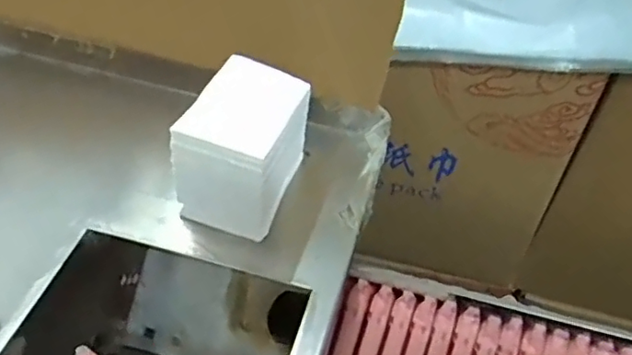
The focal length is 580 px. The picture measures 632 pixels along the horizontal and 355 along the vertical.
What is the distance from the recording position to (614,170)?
65.9 centimetres

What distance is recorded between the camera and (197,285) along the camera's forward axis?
544mm

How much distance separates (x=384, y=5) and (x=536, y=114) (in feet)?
0.791

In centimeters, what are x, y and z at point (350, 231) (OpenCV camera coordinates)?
(2.7, 4.2, 45.4)

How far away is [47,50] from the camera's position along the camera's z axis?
0.565 metres

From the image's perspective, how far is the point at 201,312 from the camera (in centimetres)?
54.5

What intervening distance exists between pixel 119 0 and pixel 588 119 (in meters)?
0.470

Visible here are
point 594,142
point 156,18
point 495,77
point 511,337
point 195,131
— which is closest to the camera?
point 195,131

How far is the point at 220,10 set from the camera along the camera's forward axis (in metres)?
0.486

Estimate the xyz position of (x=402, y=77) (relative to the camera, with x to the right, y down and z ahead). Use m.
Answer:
(0.090, -0.104, 0.607)

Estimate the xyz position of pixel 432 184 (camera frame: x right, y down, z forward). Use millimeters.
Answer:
(139, 8, 689)

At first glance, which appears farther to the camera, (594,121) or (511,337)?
(594,121)

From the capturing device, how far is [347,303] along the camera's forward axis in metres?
0.453

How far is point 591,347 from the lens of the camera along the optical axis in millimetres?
431

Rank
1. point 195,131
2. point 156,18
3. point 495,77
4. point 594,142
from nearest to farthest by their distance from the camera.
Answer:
point 195,131 → point 156,18 → point 495,77 → point 594,142

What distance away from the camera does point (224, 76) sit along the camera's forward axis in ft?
1.428

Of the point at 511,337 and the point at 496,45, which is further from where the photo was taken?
the point at 496,45

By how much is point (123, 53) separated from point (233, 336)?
280 mm

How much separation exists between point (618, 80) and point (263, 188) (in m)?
0.378

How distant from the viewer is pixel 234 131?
39.7cm

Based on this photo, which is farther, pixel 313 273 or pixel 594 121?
pixel 594 121

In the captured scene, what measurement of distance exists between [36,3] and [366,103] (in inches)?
12.28

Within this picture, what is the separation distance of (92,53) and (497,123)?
40.9 centimetres
